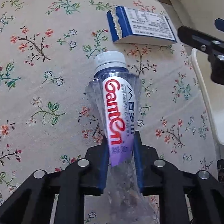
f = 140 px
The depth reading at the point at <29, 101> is 0.128 m.
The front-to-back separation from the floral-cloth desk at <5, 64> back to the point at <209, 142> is 0.099 m.
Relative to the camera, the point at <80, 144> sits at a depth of 0.142 m.
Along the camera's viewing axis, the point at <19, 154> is 0.118 m out.
